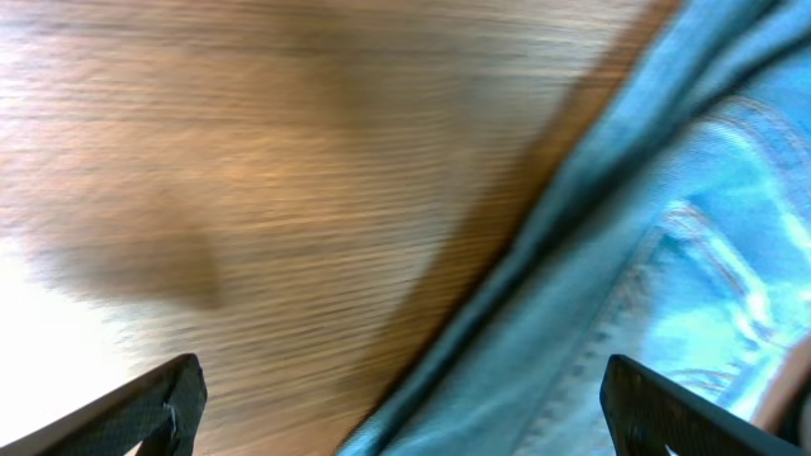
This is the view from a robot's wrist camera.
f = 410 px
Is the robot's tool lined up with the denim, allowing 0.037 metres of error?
no
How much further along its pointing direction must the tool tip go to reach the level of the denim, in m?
~0.058 metres
